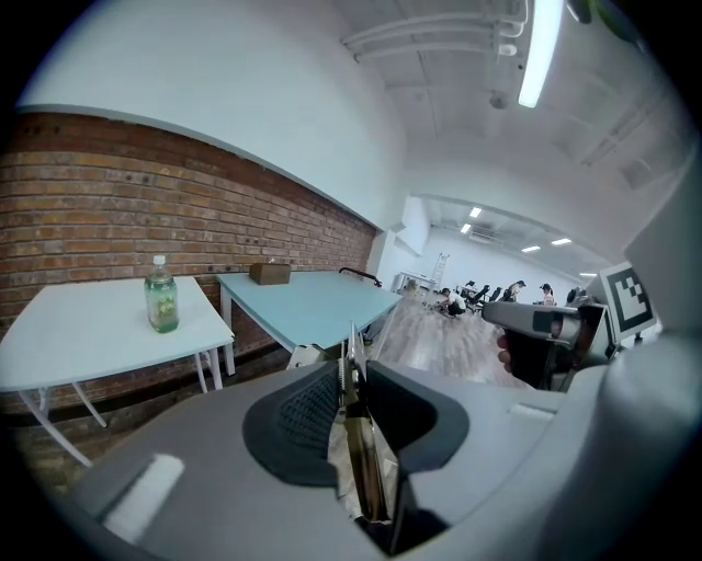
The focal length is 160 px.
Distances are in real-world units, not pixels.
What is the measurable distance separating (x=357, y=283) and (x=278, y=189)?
3.197 ft

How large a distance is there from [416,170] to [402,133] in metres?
0.61

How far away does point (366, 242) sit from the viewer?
2.36 m

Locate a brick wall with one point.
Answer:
(132, 208)

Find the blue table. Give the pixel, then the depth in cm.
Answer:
(312, 302), 78.4 cm

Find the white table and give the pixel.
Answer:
[78,328]

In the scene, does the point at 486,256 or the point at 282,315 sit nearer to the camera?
the point at 282,315

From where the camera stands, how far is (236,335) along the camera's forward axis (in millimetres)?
976

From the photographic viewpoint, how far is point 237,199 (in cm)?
77.0

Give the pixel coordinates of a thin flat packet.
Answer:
(359, 451)

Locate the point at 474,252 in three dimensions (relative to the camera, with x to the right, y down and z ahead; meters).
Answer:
(4.524, -0.937, 5.105)

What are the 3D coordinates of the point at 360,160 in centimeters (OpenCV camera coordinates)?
(10.2, -111.8, 136.2)

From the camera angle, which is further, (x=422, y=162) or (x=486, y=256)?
(x=486, y=256)

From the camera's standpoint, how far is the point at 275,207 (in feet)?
3.28

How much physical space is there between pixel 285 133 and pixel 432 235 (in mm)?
6164

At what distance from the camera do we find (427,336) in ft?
7.97

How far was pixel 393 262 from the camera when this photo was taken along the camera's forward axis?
366.9 centimetres

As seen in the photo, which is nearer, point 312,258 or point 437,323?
point 312,258

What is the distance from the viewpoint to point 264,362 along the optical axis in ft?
3.82

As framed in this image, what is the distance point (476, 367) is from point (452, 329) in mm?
1344

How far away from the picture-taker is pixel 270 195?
0.93m
